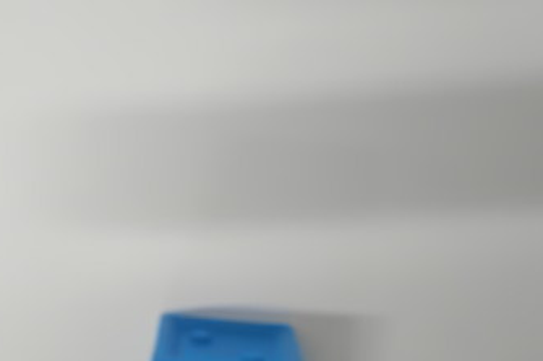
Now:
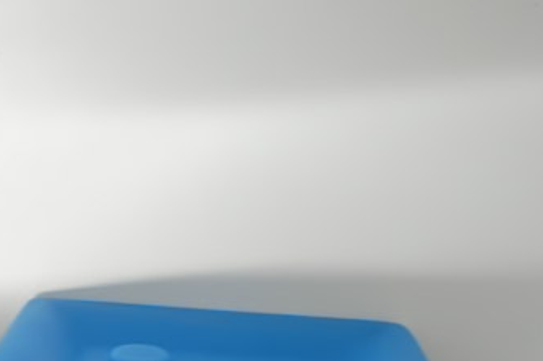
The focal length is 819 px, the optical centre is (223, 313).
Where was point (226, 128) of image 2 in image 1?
[231, 260]
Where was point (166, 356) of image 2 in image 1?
[211, 334]
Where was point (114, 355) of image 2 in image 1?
[195, 333]
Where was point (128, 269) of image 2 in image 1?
[196, 305]
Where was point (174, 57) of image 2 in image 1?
[215, 237]
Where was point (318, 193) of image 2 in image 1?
[262, 281]
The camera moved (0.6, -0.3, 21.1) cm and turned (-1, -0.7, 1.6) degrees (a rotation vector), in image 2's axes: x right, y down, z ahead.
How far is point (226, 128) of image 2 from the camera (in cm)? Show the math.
In image 1: (231, 260)
Lens distortion: small
Without the rotation = (231, 260) rotated by (1, 0.7, -1.6) degrees = (239, 245)
Disparity in y = 245 - 128 = 117 px
Pixels from centre = 245 - 313 = -68 px
Depth = (focal length × move down - pixels from centre × move ahead) / disparity = (819 × (-0.3) - (-68) × 21.1) / 117 = (-245.7 - (-1434.8)) / 117 = 1189.1 / 117 = 10.2 cm
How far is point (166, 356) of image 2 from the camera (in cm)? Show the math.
In image 1: (211, 334)
Lens distortion: small
Without the rotation = (211, 334) rotated by (1, 0.7, -1.6) degrees = (221, 320)
Disparity in x = 221 - 166 = 55 px
Pixels from centre = 221 - 223 = -2 px
Depth = (focal length × move right - pixels from centre × move ahead) / disparity = (819 × 0.6 - (-2) × 21.1) / 55 = (491.4 - (-42.2)) / 55 = 533.6 / 55 = 9.7 cm
